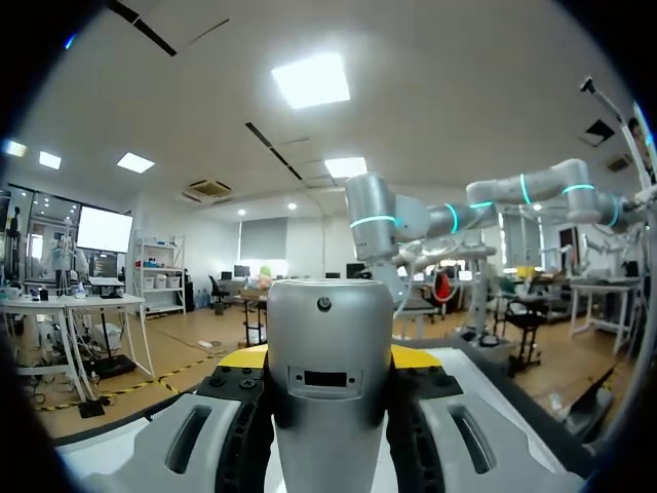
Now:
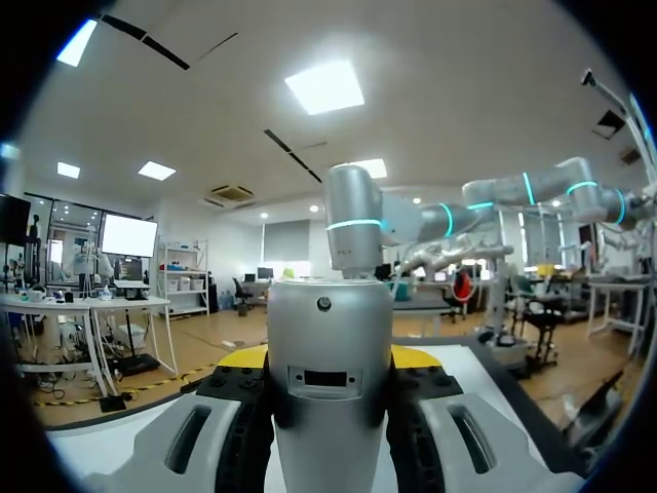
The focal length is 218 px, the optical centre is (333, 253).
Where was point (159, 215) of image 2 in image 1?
[137, 209]
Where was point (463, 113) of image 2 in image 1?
[450, 114]
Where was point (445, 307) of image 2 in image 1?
[428, 308]
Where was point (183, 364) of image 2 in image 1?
[160, 365]
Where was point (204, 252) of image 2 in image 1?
[181, 248]
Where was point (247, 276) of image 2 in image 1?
[224, 274]
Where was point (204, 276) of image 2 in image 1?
[181, 274]
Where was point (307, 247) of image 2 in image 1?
[284, 245]
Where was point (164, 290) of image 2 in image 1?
[140, 287]
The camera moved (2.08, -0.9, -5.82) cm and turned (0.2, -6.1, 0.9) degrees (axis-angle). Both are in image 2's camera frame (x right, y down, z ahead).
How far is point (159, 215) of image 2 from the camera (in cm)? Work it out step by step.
Same point in image 1: (137, 209)
Lens distortion: too large to triangulate
Estimated depth ≈ 356.4 cm
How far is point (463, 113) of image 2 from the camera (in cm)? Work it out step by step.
Same point in image 1: (450, 114)
Lens distortion: too large to triangulate
Estimated depth ≈ 170.4 cm
